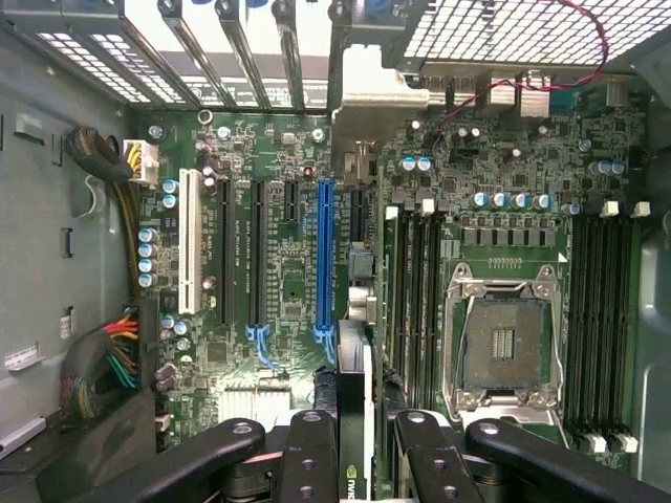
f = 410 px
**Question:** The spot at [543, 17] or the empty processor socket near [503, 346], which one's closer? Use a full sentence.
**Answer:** Comparing the empty processor socket near [503, 346] with the spot at [543, 17], the nearer to the camera is the spot at [543, 17].

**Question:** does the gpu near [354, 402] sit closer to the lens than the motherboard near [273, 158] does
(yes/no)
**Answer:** yes

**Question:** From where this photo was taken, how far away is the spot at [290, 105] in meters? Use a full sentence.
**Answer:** From the look of it, the spot at [290, 105] is 0.244 meters from the camera.

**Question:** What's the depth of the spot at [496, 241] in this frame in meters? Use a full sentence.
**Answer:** The camera depth at the spot at [496, 241] is 0.260 meters.

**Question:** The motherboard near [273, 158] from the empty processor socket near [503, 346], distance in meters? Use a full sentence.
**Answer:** The 3D distance between the motherboard near [273, 158] and the empty processor socket near [503, 346] comes to 0.189 meters.

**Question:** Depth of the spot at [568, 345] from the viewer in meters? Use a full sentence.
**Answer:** The camera sees the spot at [568, 345] at a depth of 0.267 meters.

